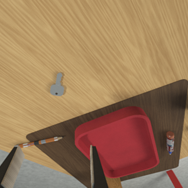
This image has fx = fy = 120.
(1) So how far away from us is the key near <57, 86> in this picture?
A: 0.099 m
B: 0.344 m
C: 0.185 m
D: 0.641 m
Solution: C
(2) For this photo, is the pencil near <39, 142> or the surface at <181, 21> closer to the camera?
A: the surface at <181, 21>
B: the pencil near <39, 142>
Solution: A
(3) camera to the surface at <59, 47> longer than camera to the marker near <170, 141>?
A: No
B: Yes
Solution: A
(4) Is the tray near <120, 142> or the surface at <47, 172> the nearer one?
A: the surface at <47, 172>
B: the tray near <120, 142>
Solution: B
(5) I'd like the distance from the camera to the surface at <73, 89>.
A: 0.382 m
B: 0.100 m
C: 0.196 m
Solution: C
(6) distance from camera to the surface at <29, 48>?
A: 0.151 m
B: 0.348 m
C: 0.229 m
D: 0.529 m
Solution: A
